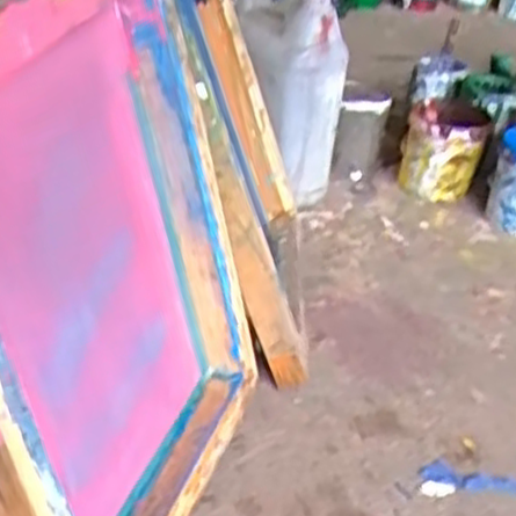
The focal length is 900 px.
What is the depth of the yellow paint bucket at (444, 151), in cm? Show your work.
Opposite edges: (444, 99), (444, 202)
Actual span ≈ 16.5 cm
Apparent span = 202 − 99 = 103 px
Depth = focal length × actual span ÷ apparent span = 900 × 16.5 ÷ 103 = 144.2 cm
